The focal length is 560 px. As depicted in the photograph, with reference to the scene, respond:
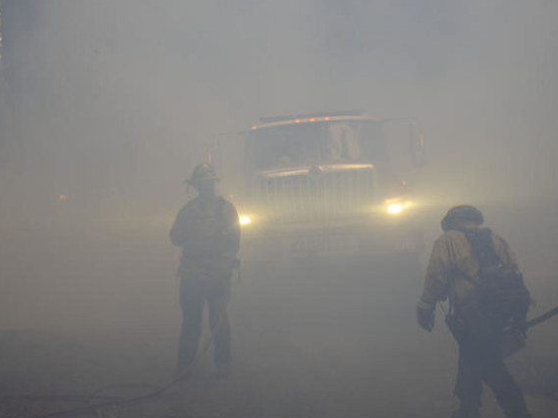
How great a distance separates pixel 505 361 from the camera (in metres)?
5.29

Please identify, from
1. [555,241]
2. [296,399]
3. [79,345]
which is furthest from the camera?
[555,241]

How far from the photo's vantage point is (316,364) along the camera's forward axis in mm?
5546

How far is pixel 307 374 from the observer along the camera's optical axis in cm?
521

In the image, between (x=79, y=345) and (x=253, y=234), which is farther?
(x=253, y=234)

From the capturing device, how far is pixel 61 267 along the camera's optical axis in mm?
10108

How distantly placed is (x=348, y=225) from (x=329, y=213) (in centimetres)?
38

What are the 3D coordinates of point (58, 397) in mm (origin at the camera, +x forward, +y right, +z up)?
(4360, -1746, -1495)

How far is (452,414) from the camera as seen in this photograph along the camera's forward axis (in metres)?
4.04

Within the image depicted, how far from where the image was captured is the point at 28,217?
44.6 ft

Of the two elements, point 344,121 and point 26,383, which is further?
point 344,121

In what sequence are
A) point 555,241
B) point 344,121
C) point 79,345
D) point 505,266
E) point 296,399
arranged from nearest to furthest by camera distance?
point 505,266, point 296,399, point 79,345, point 344,121, point 555,241

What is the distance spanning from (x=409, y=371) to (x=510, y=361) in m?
0.90

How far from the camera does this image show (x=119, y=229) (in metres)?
12.8

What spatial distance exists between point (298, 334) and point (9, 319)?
3861 millimetres

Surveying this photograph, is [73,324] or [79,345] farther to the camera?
[73,324]

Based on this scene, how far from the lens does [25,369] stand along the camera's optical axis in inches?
200

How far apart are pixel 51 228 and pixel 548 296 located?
1031cm

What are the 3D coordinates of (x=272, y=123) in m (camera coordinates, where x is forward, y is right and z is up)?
(8.63, -0.12, 1.33)

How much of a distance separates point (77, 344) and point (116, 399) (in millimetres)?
1947

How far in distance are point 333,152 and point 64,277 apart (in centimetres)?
515

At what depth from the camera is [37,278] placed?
9411 millimetres

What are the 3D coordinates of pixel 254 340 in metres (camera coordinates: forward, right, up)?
(6.49, -0.30, -1.51)
